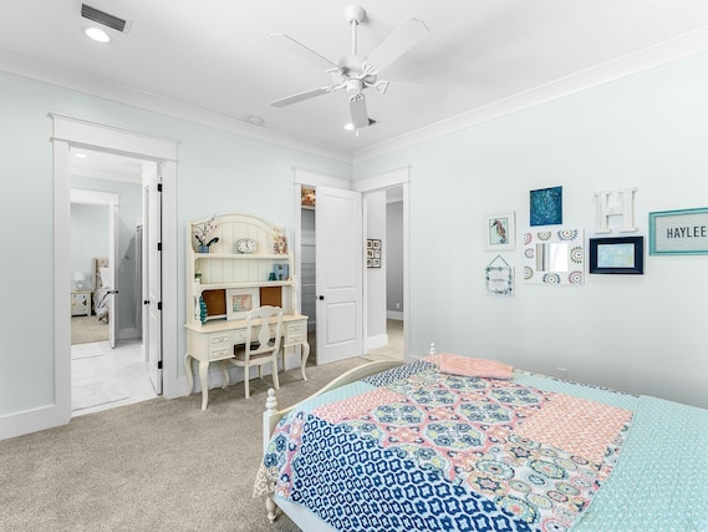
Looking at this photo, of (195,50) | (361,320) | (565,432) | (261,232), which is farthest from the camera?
(361,320)

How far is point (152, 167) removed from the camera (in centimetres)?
379

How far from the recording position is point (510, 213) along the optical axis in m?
3.36

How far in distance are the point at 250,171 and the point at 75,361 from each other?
3.36 meters

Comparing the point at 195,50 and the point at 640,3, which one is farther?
the point at 195,50

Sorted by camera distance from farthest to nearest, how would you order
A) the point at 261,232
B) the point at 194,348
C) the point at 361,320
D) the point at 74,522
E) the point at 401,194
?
the point at 401,194, the point at 361,320, the point at 261,232, the point at 194,348, the point at 74,522

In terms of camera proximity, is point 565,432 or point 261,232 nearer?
point 565,432

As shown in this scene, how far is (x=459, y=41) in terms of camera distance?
95.9 inches

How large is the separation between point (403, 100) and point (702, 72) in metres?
2.09

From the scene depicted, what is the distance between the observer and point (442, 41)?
7.96ft

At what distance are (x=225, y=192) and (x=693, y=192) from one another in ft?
12.8

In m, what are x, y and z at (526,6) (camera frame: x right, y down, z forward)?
(1.02, -1.52, 2.12)

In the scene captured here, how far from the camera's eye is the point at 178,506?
1946mm

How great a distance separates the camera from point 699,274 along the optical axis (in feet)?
8.00

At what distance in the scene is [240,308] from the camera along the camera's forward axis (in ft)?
12.6

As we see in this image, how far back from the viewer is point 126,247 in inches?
235

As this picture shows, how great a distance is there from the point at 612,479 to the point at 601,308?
2.03 metres

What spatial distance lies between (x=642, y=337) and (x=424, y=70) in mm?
2582

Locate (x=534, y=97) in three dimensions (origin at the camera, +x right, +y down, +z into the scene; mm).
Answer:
(1580, -1474, 3163)

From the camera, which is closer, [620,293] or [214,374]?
[620,293]

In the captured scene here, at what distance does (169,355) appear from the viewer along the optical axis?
3.45 metres

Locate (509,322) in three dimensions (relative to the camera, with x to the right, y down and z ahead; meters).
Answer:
(1.46, 0.52, 3.38)

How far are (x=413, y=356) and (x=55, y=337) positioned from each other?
344 cm
